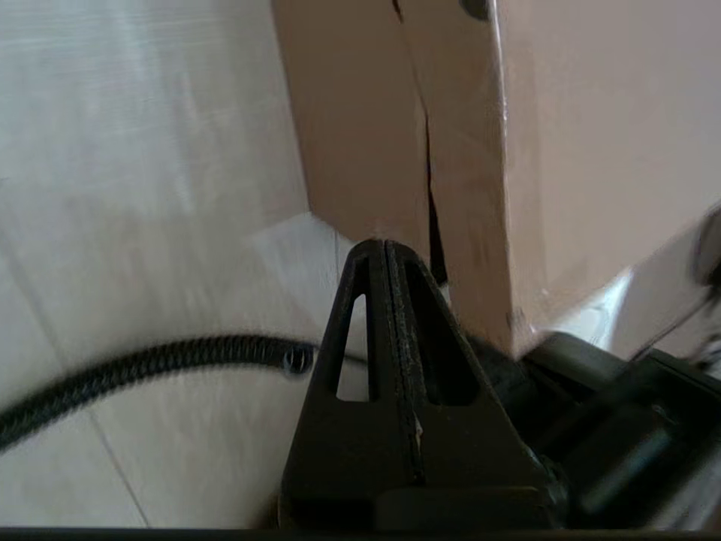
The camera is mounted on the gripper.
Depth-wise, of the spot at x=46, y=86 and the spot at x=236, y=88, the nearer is the spot at x=46, y=86.
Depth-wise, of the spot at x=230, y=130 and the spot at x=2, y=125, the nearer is the spot at x=2, y=125.
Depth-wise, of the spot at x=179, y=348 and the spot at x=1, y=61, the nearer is the spot at x=1, y=61.
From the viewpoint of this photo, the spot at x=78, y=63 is 18.1 cm away.
